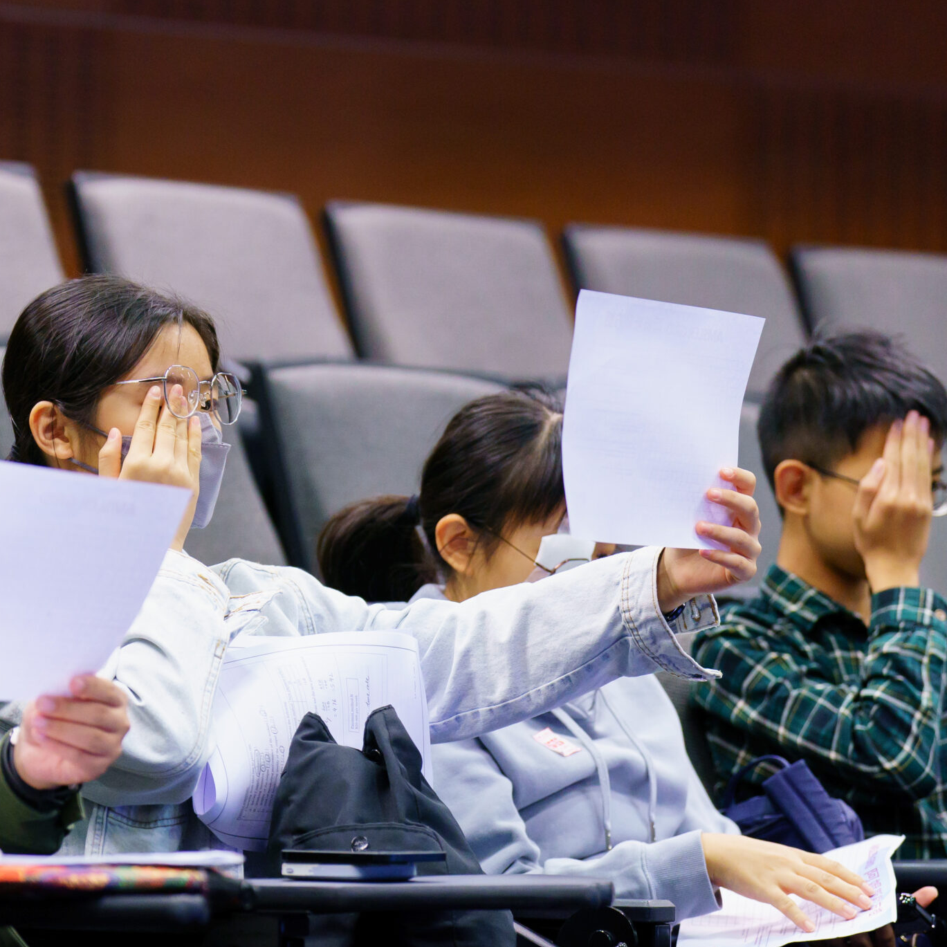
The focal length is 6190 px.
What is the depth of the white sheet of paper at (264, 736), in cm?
546.9
